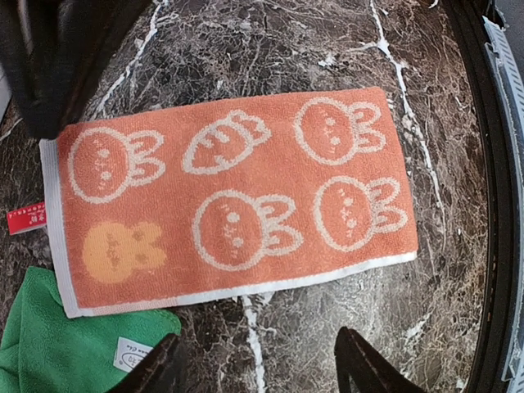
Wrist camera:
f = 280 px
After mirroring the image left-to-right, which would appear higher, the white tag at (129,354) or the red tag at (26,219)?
The red tag.
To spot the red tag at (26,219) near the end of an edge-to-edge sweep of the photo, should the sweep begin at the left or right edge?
Right.
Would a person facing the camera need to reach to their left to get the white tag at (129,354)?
No.
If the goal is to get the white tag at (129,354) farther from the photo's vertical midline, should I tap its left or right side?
Right.
